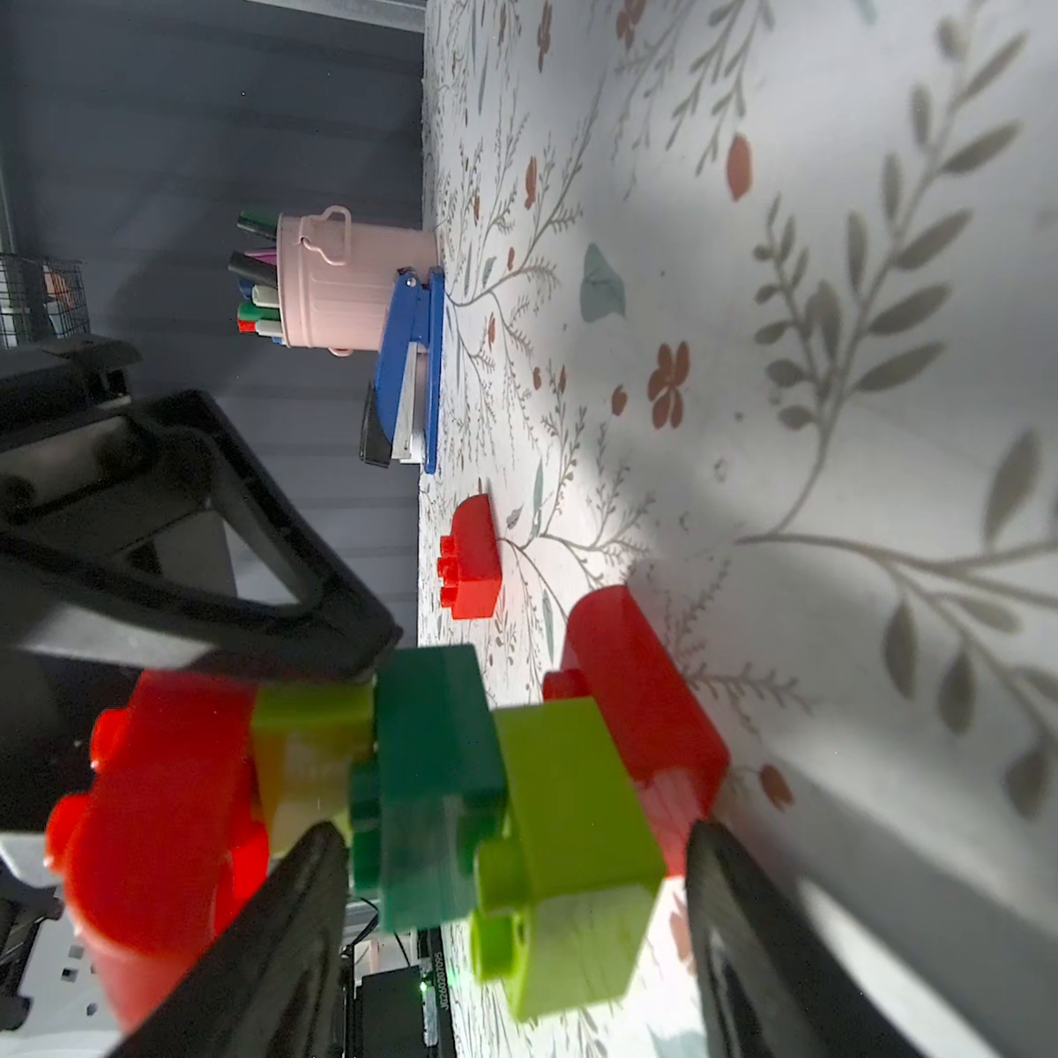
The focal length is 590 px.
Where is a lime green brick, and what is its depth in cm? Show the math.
Location: (570, 872)
Edge pixels: (477, 853), (664, 867)
Size in the image = √((664 − 477)² + (867 − 853)²) = 188 px
Real size ≈ 2.7 cm
Distance = focal length × real size ÷ size in the image = 590 × 2.7 ÷ 188 = 8.5 cm
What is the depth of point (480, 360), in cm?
28.8
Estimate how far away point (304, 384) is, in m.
0.598
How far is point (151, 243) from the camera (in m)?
0.533
